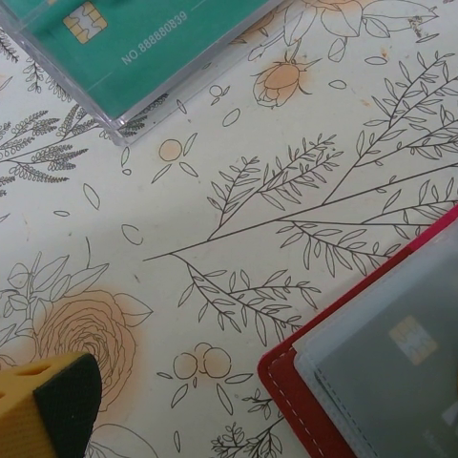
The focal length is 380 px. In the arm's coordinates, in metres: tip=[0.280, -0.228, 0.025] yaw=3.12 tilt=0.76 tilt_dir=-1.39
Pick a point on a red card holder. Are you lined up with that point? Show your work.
Red card holder: pixel (312, 426)
Where the gripper would land if lowered vertically: (289, 365)
Offset right in the image: about 0.005 m
Offset up in the image: about -0.017 m
Image right, in the arm's axes = (cos(yaw), sin(yaw)) = (cos(3.12), sin(3.12)) = (-1.000, 0.022)
Image up, in the arm's axes = (-sin(yaw), cos(yaw)) = (-0.022, -1.000)
Move = offset right * image right + offset up * image up = 0.005 * (-1.000, 0.022) + (-0.017) * (-0.022, -1.000) = (-0.005, 0.017) m
New position = tip + move = (0.280, -0.228) + (-0.005, 0.017) = (0.275, -0.211) m
Length of the move = sqrt((-0.005)^2 + 0.017^2) = 0.018 m
Lined up (within 0.02 m)? 0.018 < 0.02, so yes
